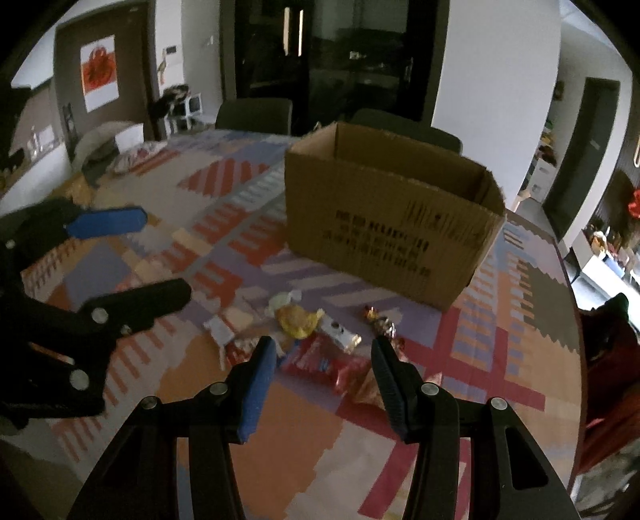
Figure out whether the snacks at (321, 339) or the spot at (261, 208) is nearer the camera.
the snacks at (321, 339)
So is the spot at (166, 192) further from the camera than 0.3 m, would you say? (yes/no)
yes
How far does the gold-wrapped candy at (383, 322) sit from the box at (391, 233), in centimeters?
9.5 cm
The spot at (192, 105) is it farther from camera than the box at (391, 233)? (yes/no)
yes
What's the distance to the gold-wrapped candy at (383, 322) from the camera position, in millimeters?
256 mm
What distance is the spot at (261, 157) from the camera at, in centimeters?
58.0 cm
